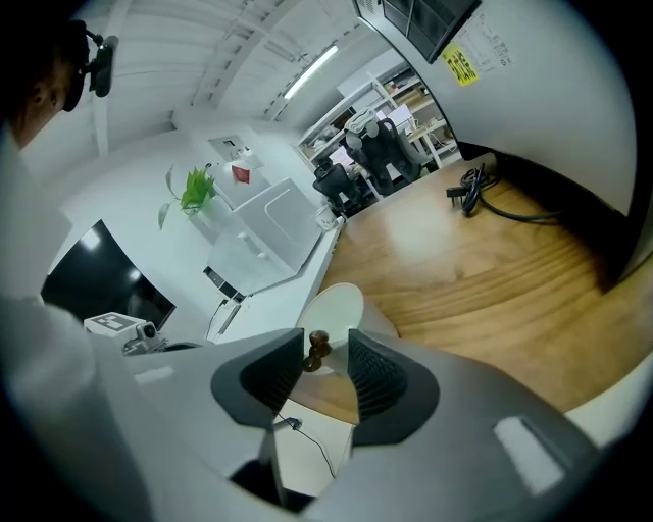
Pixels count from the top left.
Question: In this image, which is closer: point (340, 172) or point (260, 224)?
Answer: point (260, 224)

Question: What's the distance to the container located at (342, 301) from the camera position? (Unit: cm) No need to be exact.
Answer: 15 cm

